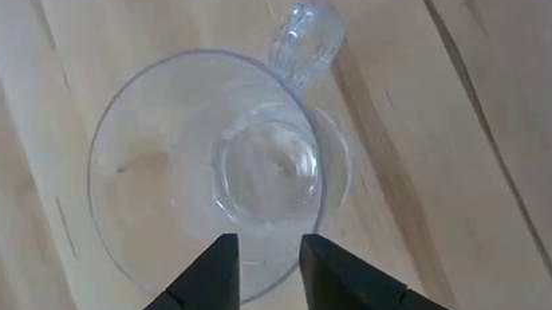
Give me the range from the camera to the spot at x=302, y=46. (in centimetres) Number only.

19.7

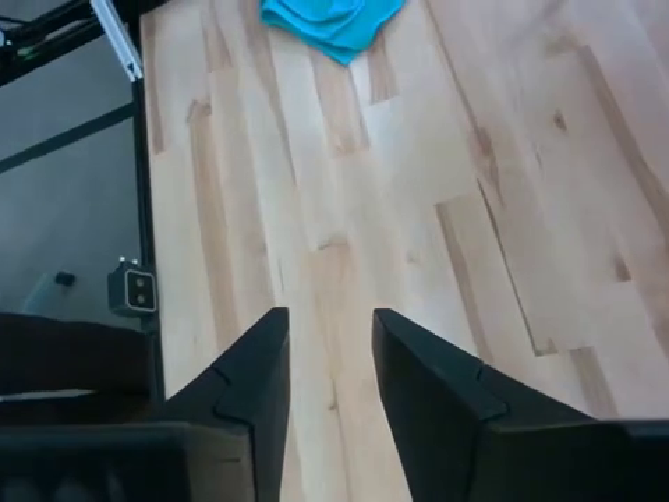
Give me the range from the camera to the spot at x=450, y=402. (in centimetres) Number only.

7.1

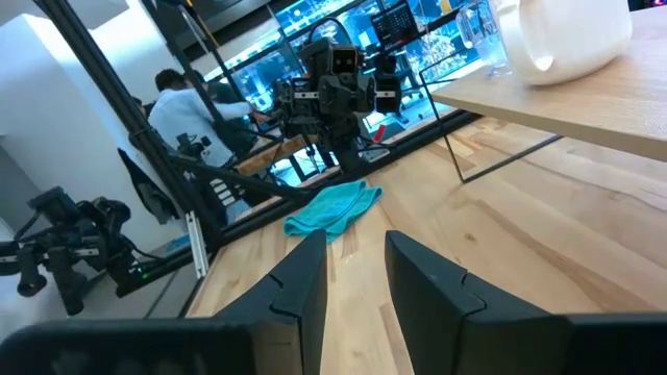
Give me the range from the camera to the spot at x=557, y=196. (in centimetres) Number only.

38.6

